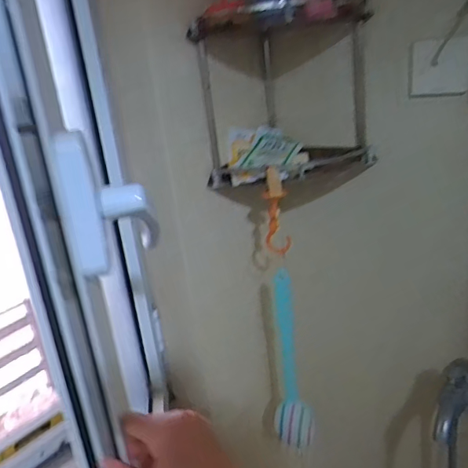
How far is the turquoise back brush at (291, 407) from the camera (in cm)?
90.0
